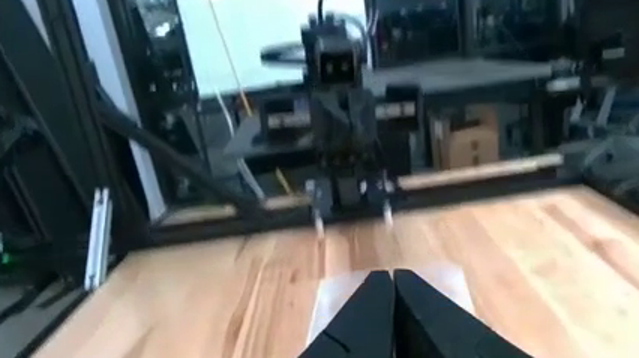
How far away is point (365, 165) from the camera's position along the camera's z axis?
764 millimetres

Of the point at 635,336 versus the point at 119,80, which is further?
the point at 119,80

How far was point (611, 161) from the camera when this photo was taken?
9.985 feet

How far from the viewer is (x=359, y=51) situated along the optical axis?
1.885ft

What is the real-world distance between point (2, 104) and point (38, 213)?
0.617 meters

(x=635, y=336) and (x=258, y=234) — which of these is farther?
(x=258, y=234)

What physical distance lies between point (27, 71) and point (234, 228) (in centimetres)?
267.1

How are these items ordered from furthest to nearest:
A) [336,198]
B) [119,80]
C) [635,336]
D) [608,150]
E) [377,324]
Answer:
[119,80] > [608,150] > [336,198] > [635,336] > [377,324]

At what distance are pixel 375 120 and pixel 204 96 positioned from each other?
9.160ft

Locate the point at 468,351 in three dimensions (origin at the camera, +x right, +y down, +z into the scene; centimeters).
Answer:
(2.1, 2.4, 6.5)

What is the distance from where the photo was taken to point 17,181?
2.610m

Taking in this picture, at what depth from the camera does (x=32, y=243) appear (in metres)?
0.827

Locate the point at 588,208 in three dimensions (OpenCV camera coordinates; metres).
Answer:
(0.371, 0.041, 0.641)

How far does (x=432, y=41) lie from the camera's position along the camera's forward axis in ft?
10.871

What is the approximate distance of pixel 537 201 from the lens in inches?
27.62

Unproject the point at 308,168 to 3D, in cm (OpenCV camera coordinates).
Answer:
(-2.3, -2.2, 108.7)

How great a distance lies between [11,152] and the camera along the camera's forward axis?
0.865 meters

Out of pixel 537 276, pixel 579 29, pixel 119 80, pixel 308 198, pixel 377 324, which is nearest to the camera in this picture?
pixel 377 324

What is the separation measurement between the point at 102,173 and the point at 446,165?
2.767 metres

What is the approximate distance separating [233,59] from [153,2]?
32.94 inches

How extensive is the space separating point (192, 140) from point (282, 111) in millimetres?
3293

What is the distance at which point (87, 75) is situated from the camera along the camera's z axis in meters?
0.711

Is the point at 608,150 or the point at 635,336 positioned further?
the point at 608,150
